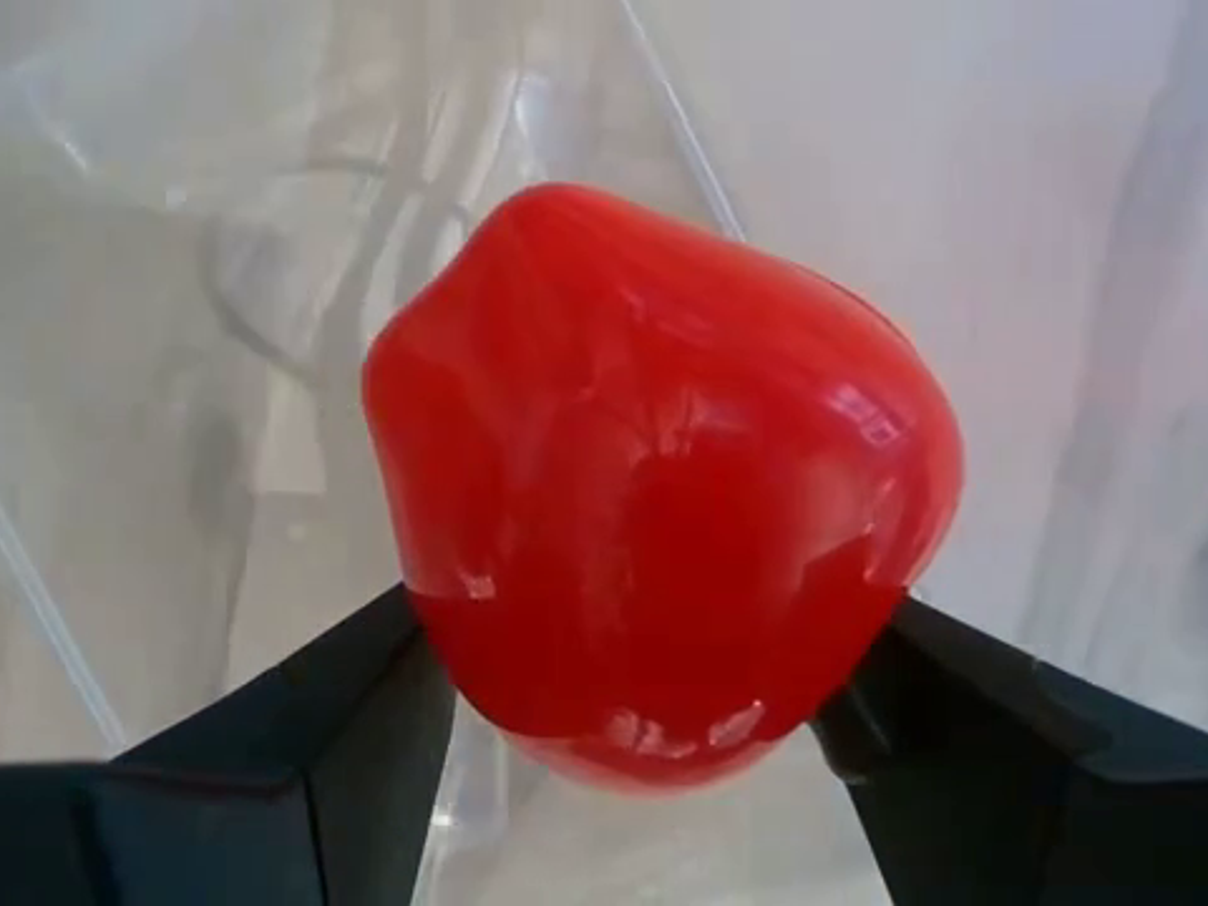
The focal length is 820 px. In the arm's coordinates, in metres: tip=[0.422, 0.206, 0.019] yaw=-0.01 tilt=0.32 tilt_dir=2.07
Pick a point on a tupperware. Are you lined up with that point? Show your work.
Tupperware: pixel (21, 353)
Where the gripper would land: (642, 597)
Gap right in the image ≈ -0.107 m
Gap up in the image ≈ 0.033 m
Image right, in the arm's axes = (cos(yaw), sin(yaw)) = (cos(-0.01), sin(-0.01)) = (1.000, -0.010)
Image up, in the arm's axes = (-sin(yaw), cos(yaw)) = (0.010, 1.000)
Move = gap right × image right + gap up × image up = -0.107 × (1.000, -0.010) + 0.033 × (0.010, 1.000) = (-0.107, 0.034) m
Target = tip + move = (0.422, 0.206) + (-0.107, 0.034) = (0.315, 0.240) m
Distance to move = √((-0.107)² + 0.034²) = 0.112 m
Lined up (within 0.02 m)? 0.112 ≥ 0.02, so no
